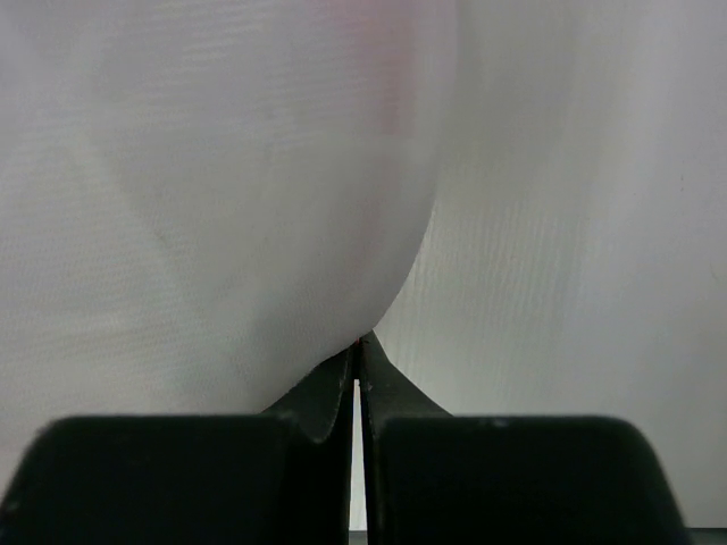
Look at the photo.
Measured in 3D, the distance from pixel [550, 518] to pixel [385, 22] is seventeen centimetres.
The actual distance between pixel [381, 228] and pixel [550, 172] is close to seven centimetres.
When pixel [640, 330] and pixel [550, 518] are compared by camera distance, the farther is pixel [640, 330].
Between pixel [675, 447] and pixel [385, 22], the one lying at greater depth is pixel [675, 447].
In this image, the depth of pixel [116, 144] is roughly seventeen centimetres.
